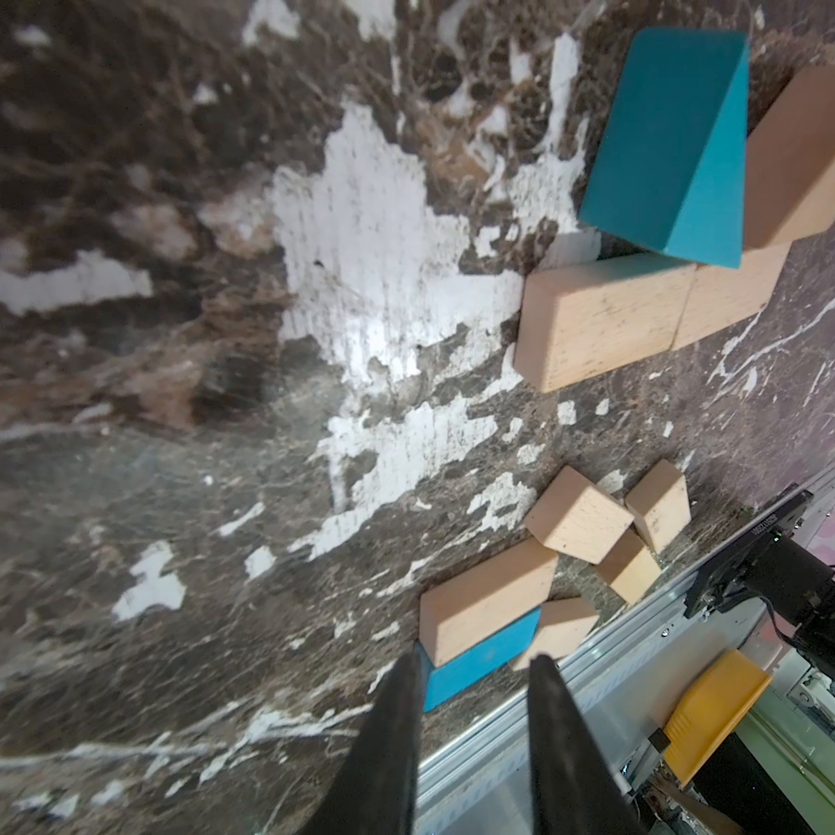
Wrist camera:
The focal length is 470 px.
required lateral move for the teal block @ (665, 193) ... Right.
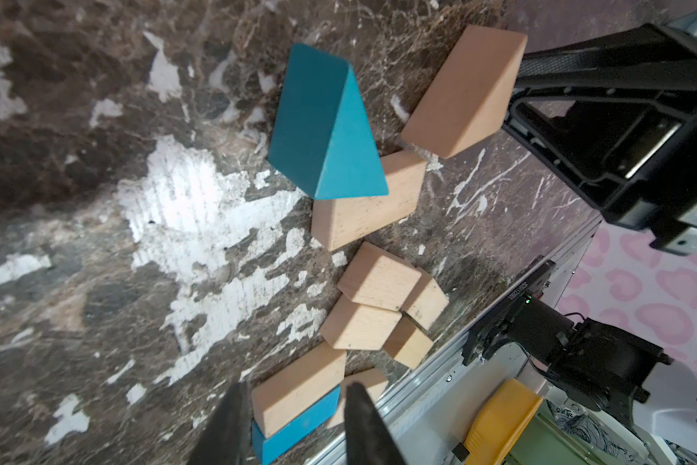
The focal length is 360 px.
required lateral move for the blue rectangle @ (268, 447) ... Left.
